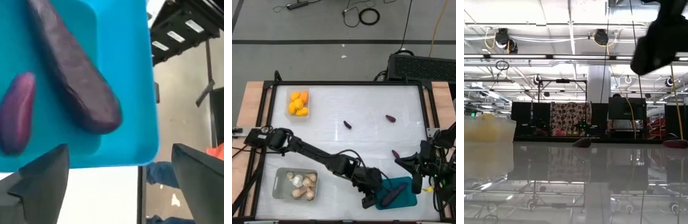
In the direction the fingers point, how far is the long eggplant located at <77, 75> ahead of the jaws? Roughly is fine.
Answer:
About 3 in.
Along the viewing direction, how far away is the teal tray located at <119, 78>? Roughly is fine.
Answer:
About 8 in.
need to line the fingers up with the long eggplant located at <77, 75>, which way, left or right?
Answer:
Left.
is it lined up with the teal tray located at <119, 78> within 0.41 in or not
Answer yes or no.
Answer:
No.
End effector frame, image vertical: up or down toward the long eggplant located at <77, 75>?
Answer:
Up.
